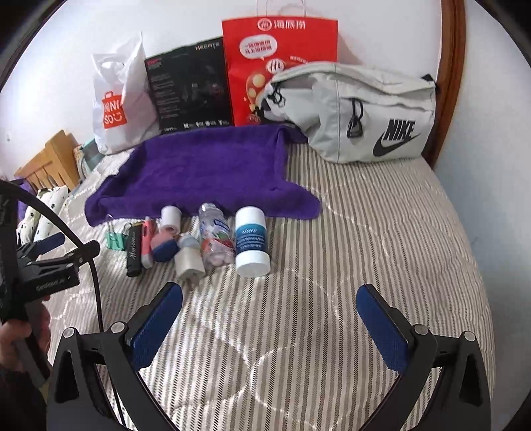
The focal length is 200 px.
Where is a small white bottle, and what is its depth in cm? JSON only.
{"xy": [253, 262], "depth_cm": 19.2}
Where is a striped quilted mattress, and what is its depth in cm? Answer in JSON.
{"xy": [279, 350], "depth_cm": 16.5}
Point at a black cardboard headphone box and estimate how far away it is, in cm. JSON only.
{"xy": [189, 83], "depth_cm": 36.1}
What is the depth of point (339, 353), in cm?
15.9
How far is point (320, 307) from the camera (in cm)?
19.1
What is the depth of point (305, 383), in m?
0.142
